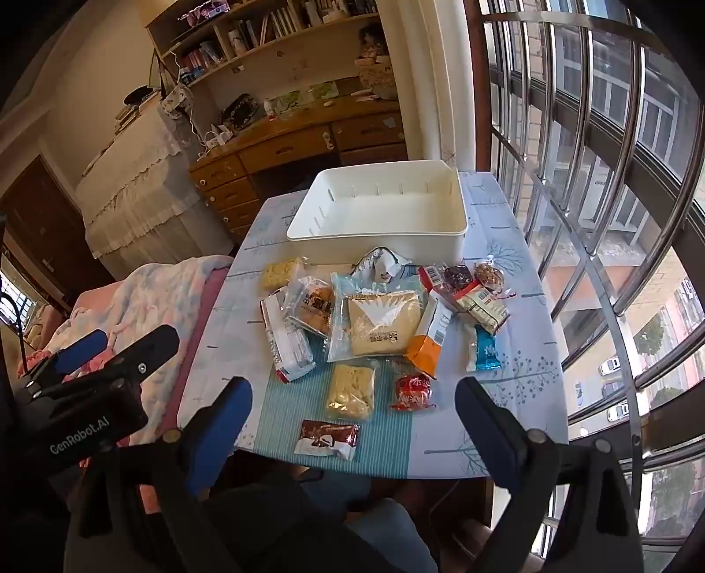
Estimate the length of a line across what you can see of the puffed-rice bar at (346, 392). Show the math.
Real span ≈ 6.5 cm
Opposite edges: (327, 390), (374, 395)
Span in pixels = √((374 − 327)² + (395 − 390)²) = 47 px
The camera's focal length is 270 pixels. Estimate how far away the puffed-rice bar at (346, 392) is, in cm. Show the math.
Distance = focal length × real span ÷ span in pixels = 270 × 6.5 ÷ 47 = 37.3 cm
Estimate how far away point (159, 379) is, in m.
0.621
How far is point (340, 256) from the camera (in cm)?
48.1
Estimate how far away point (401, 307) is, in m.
0.393
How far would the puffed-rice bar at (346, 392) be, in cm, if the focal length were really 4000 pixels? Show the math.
Distance = focal length × real span ÷ span in pixels = 4000 × 6.5 ÷ 47 = 553.2 cm
